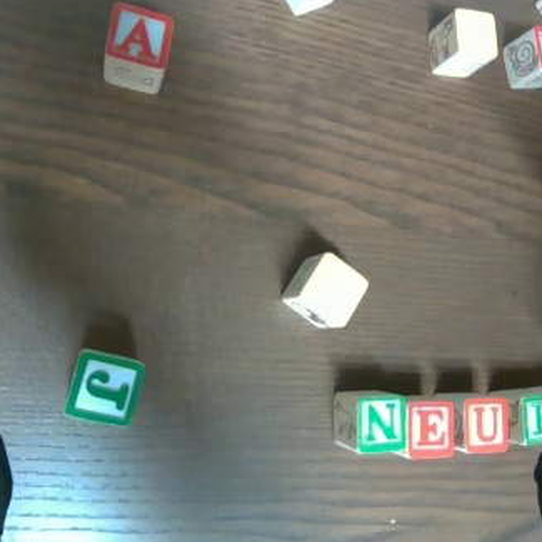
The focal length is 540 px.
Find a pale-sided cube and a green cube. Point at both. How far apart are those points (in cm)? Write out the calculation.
Pale-sided cube: at (462, 39), depth ≈ 33.4 cm
Green cube: at (107, 379), depth ≈ 24.8 cm
Difference in the image plane ≈ 27.4 cm
Depth difference = 33.4 - 24.8 = 8.6 cm
Straight-line distance = √(difference in the image plane² + depth difference²) = √(27.4² + 8.6²) = 28.7 cm
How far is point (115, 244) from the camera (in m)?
0.285
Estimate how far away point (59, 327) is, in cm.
27.2
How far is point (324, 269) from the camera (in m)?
0.287
